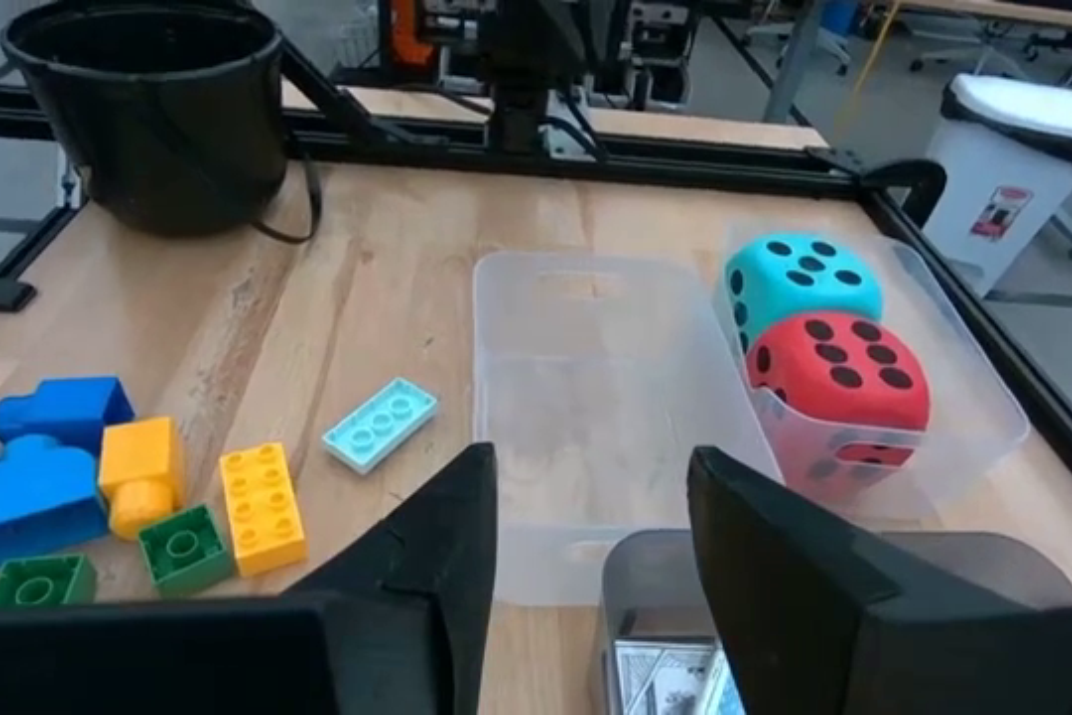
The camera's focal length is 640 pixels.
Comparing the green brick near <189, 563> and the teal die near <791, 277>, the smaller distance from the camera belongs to the green brick.
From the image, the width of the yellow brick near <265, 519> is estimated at three centimetres.
